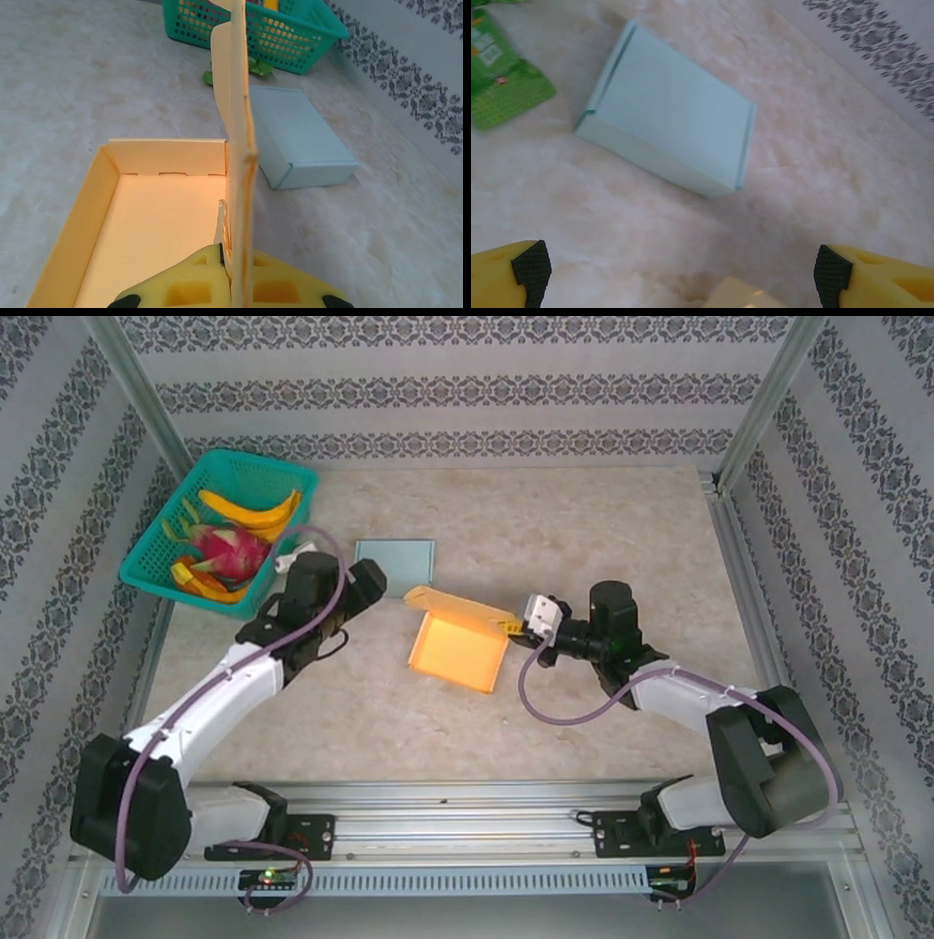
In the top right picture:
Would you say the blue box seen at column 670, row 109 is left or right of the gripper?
Left
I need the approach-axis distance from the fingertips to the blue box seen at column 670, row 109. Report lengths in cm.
~18.3 centimeters
